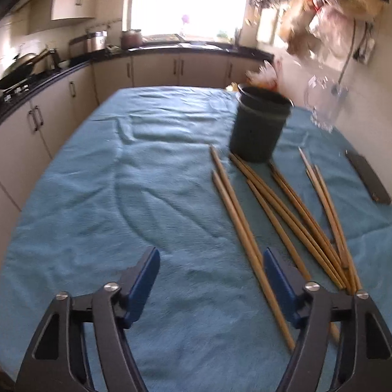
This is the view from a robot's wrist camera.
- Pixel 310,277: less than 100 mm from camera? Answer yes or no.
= No.
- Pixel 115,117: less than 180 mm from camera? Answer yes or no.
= No.
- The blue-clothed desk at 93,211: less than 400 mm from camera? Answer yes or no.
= Yes.
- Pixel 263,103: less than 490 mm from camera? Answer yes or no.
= Yes.
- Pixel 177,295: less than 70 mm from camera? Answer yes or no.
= No.
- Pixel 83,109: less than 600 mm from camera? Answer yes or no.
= No.
